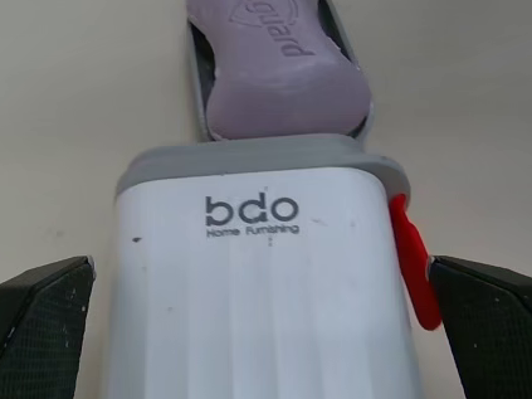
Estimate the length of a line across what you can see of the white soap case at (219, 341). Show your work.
True span ≈ 5.5 cm
Opposite edges: (110, 341), (410, 341)
Apparent span = 410 - 110 = 300 px
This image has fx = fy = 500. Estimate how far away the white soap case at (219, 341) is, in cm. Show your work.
Depth = focal length * true span / apparent span = 500 * 5.5 / 300 = 9.2 cm
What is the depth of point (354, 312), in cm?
8.8
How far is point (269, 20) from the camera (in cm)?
14.4
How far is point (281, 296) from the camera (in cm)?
9.1
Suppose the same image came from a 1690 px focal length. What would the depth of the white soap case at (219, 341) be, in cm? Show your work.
Depth = focal length * true span / apparent span = 1690 * 5.5 / 300 = 31.0 cm
